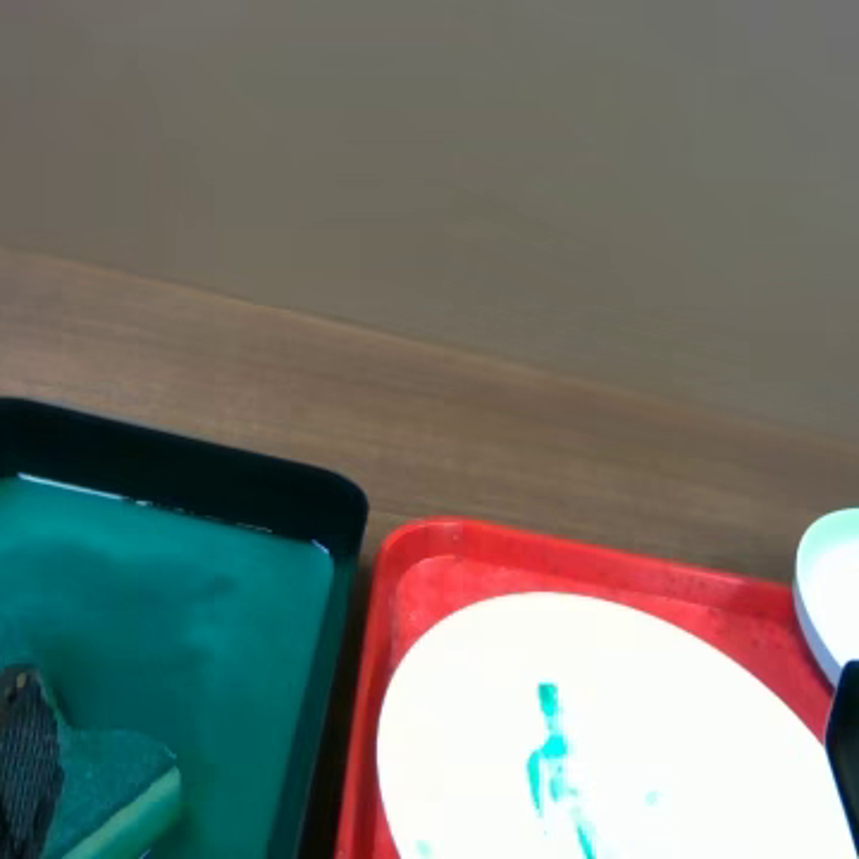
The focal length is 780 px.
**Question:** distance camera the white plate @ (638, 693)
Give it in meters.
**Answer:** 0.338

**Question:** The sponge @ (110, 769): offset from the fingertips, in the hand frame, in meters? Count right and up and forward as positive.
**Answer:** -0.098, -0.117, 0.089

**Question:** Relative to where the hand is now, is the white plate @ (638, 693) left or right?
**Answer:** right

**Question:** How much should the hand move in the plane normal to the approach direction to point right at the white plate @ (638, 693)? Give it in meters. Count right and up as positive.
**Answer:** 0.085, -0.180

